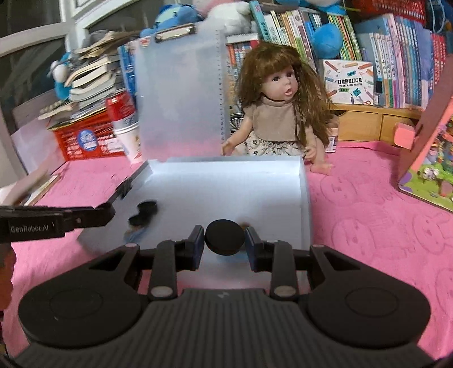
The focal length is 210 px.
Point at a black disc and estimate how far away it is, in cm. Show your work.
Position in the image: (224, 237)
Endpoints: (224, 219), (224, 256)
Apparent size = 256 − 219 = 37 px
Actual size ≈ 2.5 cm
Depth = focal length × actual size / apparent size = 210 × 2.5 / 37 = 14.2 cm
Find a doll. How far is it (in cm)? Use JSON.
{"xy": [279, 113], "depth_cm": 35.3}
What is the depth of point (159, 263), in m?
0.07
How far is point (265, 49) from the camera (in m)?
0.30
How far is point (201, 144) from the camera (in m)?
0.43
